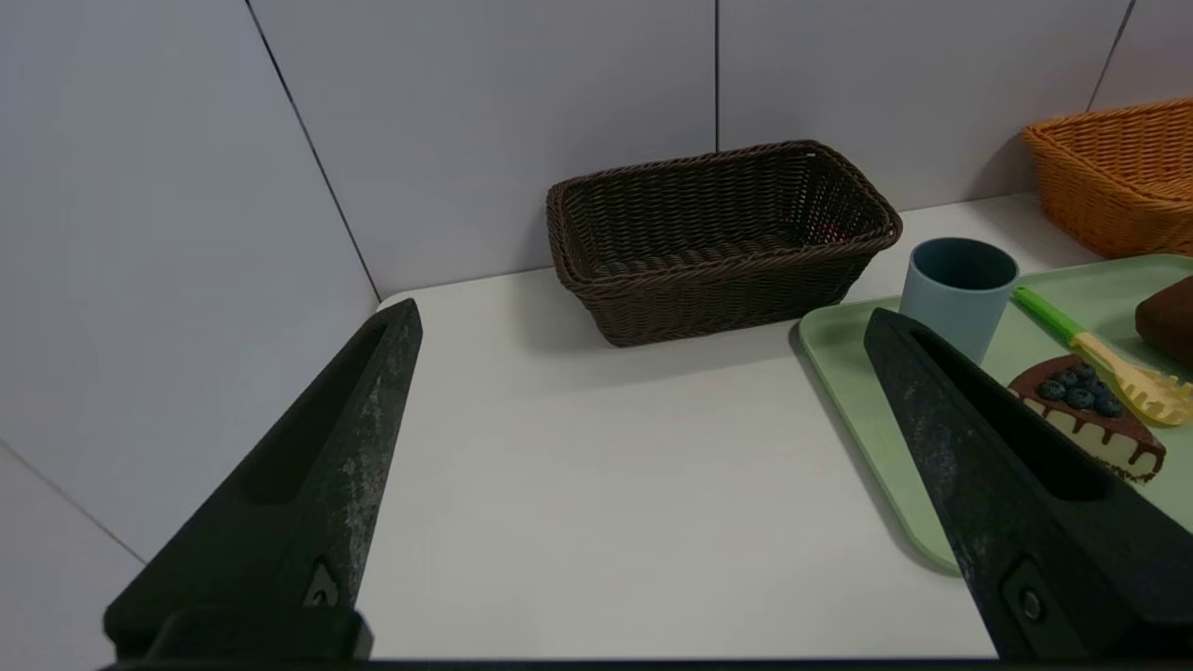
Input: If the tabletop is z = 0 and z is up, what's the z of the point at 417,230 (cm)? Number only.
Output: 7.2
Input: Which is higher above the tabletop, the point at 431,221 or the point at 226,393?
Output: point at 226,393
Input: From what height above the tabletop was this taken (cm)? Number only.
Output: 37.6
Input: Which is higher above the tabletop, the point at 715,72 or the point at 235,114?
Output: point at 235,114
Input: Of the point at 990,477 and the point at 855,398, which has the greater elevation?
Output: point at 990,477
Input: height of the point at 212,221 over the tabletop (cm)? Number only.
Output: 20.3
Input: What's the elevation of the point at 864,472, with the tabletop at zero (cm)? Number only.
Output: 0.0
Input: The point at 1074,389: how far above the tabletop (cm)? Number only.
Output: 5.3
